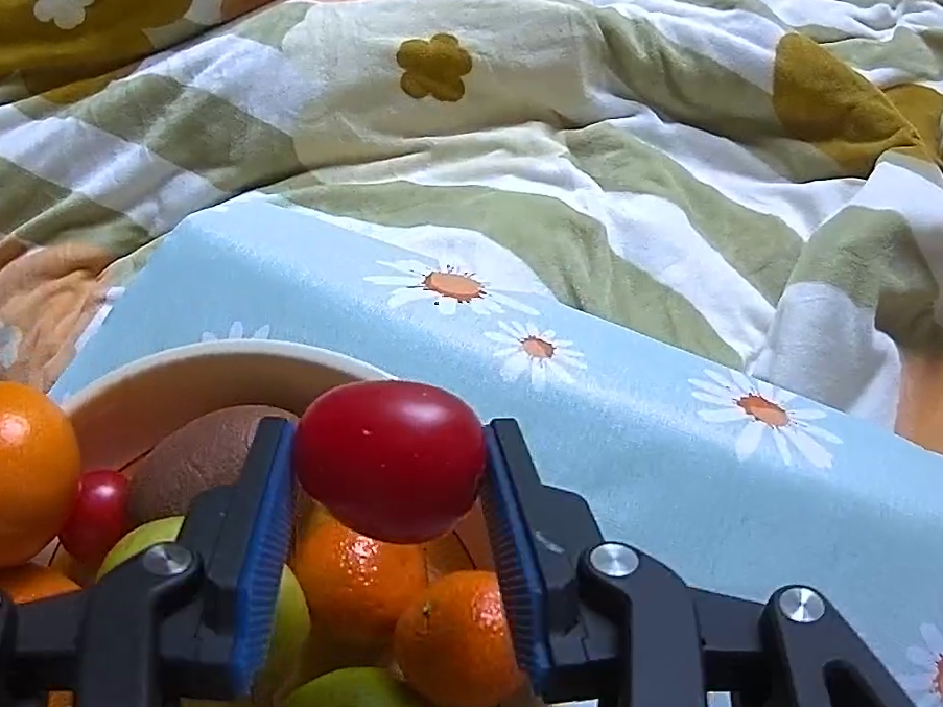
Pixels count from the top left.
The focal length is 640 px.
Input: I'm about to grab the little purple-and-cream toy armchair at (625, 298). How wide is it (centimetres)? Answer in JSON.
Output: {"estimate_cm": null}
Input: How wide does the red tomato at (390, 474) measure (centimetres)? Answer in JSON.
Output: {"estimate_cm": 3}
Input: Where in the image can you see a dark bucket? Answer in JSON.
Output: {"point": null}
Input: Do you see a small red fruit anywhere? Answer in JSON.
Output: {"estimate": true}
